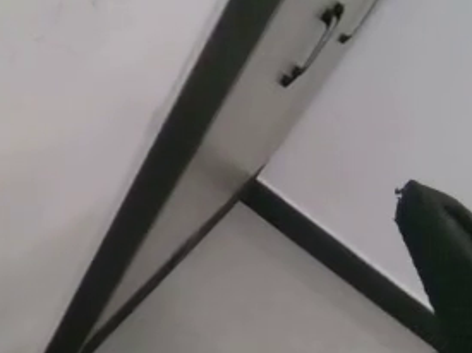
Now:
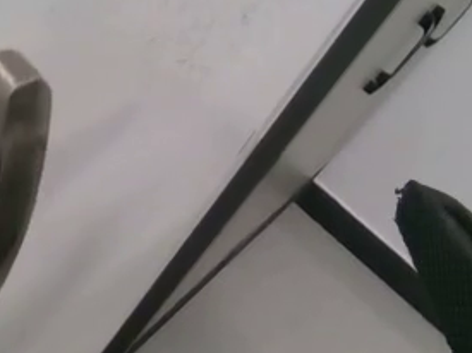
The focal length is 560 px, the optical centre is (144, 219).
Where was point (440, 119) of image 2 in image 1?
[370, 113]
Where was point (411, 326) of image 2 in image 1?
[365, 313]
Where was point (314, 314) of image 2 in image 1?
[270, 308]
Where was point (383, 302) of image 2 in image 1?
[337, 292]
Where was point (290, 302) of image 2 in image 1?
[246, 299]
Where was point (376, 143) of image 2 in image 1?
[315, 140]
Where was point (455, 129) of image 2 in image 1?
[385, 121]
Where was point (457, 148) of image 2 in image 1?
[389, 139]
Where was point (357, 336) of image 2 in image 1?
[314, 326]
